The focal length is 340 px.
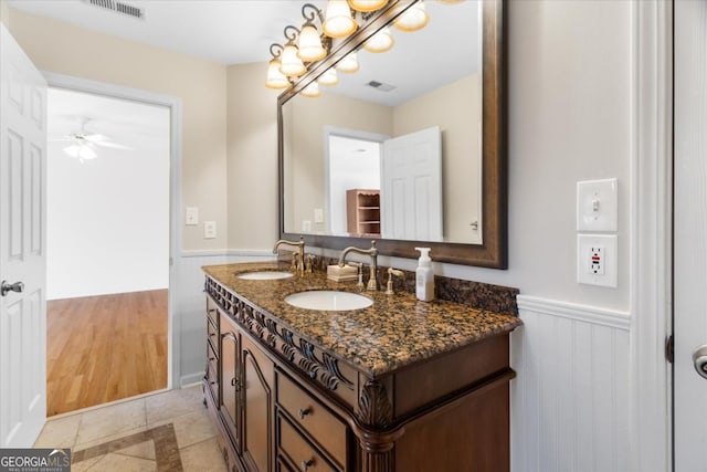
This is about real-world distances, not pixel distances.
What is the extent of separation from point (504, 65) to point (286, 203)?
1707mm

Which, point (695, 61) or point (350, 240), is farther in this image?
point (350, 240)

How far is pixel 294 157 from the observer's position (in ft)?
7.42

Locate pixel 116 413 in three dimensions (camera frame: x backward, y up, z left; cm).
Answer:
(-207, -108, 144)

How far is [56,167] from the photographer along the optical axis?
4.86 meters

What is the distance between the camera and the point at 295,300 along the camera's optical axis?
1.31m

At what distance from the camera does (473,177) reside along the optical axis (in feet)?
3.52

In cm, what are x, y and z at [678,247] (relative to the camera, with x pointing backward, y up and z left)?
(-71, -2, -68)

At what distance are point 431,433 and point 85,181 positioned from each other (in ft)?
20.0

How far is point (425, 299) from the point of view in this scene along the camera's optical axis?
1129 millimetres

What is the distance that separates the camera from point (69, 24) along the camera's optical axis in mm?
2041

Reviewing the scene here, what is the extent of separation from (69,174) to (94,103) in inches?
88.5

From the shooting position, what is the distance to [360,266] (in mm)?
1506

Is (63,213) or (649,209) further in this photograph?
(63,213)

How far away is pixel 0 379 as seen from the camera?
1.41 m

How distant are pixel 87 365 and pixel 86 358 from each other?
0.57 ft

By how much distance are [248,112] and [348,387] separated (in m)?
2.29

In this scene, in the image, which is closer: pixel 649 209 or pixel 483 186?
pixel 649 209

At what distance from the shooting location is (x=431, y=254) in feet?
3.96

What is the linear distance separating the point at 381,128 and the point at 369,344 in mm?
1000

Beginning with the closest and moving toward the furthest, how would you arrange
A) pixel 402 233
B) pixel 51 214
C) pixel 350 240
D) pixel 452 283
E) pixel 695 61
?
pixel 695 61 < pixel 452 283 < pixel 402 233 < pixel 350 240 < pixel 51 214

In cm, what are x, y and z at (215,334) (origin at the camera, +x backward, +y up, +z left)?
(-176, -51, 71)

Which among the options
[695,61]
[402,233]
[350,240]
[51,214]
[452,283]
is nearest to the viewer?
[695,61]
